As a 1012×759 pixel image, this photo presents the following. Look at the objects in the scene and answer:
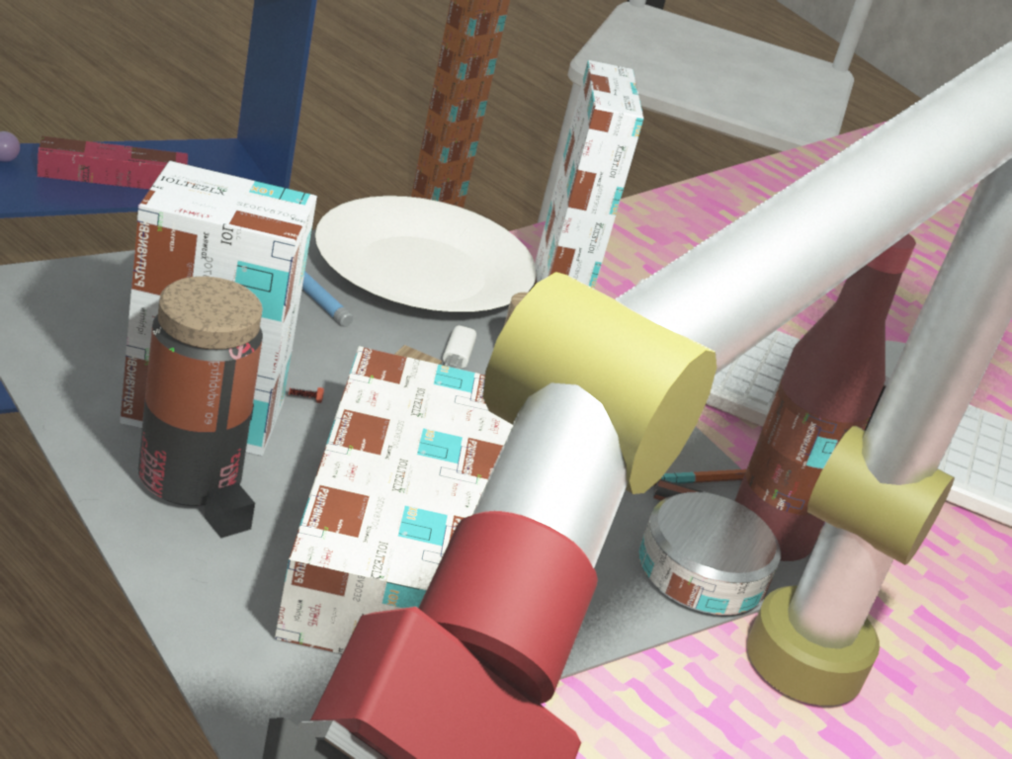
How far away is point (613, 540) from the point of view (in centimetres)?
95.0

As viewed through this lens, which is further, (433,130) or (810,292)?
(433,130)

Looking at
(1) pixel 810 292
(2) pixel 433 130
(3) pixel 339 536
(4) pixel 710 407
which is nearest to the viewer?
(1) pixel 810 292

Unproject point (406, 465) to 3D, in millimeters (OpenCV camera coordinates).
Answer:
(-59, 51, 867)

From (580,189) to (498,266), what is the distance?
144mm

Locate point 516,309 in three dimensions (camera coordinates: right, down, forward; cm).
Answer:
(0.4, -2.4, 49.7)

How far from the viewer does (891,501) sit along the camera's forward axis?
79.2cm

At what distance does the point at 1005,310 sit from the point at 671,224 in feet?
2.077

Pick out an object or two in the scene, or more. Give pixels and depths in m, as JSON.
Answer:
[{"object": "bottle", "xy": [822, 401], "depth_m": 0.903}, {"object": "jar", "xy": [200, 388], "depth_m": 0.834}]

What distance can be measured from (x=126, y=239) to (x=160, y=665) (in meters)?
0.989

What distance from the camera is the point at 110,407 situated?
95.1 cm

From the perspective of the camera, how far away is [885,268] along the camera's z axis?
0.865 metres

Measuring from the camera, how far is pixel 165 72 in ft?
10.096

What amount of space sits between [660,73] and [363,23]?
136.2cm

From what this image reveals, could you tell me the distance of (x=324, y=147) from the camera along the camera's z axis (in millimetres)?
2946

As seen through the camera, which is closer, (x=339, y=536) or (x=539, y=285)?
(x=539, y=285)

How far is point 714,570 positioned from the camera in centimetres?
89.1

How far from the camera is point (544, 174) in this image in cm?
306.4
